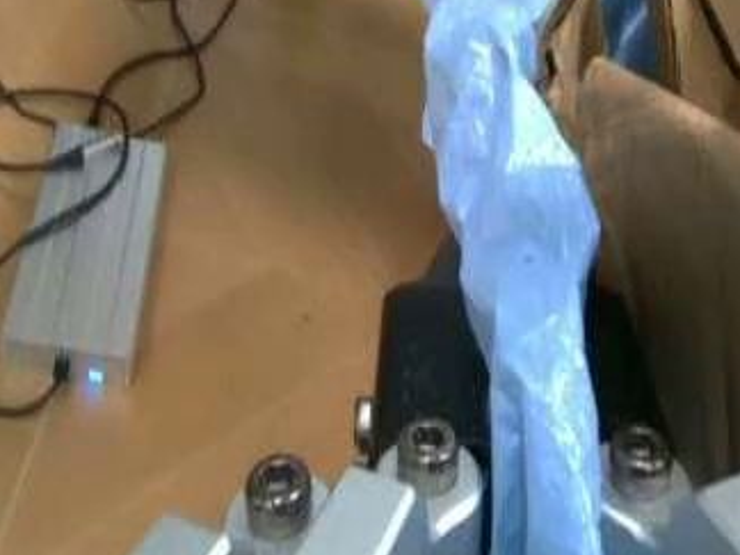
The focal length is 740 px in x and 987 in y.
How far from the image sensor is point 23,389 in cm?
82.7

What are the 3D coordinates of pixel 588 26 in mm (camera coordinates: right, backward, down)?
(34, -113, -29)

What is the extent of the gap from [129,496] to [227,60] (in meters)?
0.54

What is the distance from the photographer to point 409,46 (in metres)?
1.28

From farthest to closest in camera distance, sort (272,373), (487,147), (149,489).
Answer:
(272,373), (149,489), (487,147)

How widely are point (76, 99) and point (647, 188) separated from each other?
102.6 cm

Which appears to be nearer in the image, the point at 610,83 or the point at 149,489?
the point at 610,83

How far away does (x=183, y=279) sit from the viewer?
3.095ft

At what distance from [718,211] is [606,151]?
0.02m

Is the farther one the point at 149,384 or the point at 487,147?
the point at 149,384

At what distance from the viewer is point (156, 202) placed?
93.1cm

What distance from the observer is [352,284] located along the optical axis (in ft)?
3.32

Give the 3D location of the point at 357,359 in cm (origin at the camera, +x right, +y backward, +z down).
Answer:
(-1.3, -95.6, 8.0)

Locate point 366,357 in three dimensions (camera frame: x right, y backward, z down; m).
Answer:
(-0.002, -0.969, 0.079)

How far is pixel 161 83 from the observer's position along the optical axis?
108.0cm

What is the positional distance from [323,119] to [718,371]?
104.8cm

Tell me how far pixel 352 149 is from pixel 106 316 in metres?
0.43

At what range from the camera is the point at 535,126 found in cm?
9.8

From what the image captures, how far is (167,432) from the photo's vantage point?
0.85 meters

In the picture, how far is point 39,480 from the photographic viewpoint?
2.593ft

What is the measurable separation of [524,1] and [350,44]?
115.4cm

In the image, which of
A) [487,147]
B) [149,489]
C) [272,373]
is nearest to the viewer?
[487,147]
